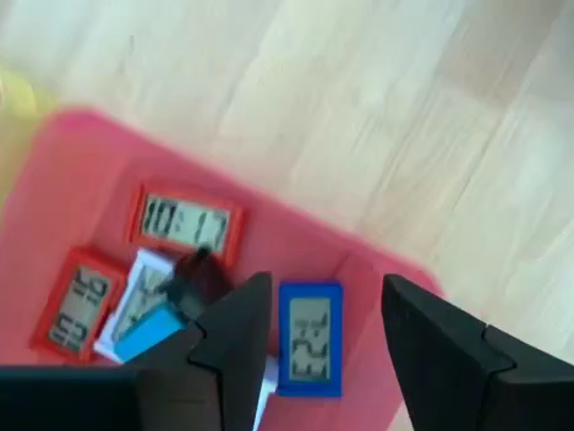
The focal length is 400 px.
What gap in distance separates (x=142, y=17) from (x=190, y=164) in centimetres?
8.8

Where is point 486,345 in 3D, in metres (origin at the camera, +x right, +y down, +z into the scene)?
(0.033, 0.022, 0.065)

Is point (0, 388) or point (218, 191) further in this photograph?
point (218, 191)

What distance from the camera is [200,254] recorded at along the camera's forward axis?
0.699ft

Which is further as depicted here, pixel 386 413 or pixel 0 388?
pixel 386 413

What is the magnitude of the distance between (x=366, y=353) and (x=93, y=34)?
24.1 centimetres

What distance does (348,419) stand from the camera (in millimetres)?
228

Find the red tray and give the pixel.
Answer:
[77,156]

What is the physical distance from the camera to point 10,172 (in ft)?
0.613

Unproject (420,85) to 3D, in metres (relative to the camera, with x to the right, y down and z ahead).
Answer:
(0.075, -0.073, 0.222)

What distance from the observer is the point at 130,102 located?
0.227m

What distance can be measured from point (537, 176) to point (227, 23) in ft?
0.642

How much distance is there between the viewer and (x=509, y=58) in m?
0.221

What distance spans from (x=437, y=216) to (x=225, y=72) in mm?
145

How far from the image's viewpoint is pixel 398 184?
0.224m

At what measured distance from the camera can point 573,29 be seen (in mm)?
219

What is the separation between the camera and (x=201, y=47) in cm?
22.5

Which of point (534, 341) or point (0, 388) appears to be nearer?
point (0, 388)
